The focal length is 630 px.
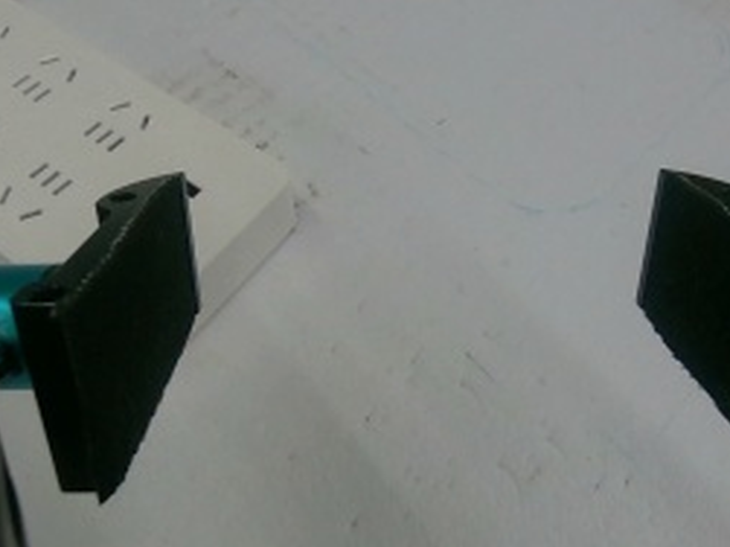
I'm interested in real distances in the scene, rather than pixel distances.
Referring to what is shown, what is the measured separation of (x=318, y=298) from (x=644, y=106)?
0.588 feet

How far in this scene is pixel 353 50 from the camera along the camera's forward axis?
304mm

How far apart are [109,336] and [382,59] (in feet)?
0.82

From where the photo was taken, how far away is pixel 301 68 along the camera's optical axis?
0.30 metres

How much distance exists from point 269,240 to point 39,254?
77mm

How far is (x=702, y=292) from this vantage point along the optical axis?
0.10 meters

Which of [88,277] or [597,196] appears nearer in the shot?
[88,277]

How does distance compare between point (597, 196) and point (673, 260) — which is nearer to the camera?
point (673, 260)

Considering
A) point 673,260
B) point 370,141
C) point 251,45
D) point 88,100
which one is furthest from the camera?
point 251,45

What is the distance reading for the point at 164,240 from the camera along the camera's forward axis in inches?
3.97

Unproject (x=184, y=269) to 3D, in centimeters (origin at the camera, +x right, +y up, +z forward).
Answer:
(-3.2, 0.1, 11.2)

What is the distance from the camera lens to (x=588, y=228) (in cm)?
25.5

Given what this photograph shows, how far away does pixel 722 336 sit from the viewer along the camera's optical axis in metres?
0.09

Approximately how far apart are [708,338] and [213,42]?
272mm

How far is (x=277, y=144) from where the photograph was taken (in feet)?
0.90

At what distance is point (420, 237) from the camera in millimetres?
251

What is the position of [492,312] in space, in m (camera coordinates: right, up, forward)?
(0.047, -0.014, 0.235)

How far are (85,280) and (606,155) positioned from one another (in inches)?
9.76

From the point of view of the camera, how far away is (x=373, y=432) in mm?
212

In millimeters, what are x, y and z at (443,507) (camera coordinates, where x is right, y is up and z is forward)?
(25, -73, 200)

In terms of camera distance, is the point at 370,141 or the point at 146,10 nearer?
the point at 370,141

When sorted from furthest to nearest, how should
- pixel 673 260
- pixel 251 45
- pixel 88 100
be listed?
pixel 251 45 > pixel 88 100 > pixel 673 260

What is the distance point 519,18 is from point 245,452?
0.820 feet
